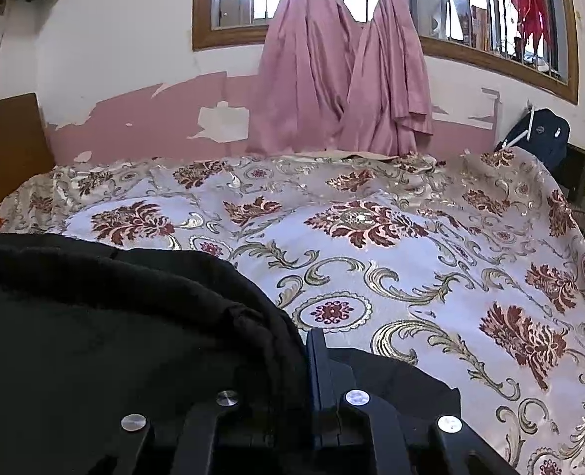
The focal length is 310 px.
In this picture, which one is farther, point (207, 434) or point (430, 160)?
point (430, 160)

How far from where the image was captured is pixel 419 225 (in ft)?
1.577

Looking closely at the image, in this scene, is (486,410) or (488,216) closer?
(486,410)

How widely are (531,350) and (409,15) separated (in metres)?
1.148

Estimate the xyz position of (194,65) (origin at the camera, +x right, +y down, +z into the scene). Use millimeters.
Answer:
(-388, -698, 1038)

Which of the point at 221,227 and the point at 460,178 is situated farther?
the point at 460,178

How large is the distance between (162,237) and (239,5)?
106.9 centimetres

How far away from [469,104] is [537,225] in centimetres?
62.2

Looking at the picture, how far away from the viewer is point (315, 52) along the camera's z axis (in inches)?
37.38

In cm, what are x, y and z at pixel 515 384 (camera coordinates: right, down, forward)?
(23.9, 15.0, 23.2)

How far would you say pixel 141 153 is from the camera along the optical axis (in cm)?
120.7

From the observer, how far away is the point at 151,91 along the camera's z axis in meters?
1.085

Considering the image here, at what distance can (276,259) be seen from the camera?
438mm

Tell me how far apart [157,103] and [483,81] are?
53.61 inches

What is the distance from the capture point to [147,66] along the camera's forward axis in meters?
1.033

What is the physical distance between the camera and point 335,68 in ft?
3.179

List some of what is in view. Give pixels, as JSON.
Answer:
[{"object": "black garment", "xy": [88, 348]}]

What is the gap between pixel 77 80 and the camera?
103.0 cm
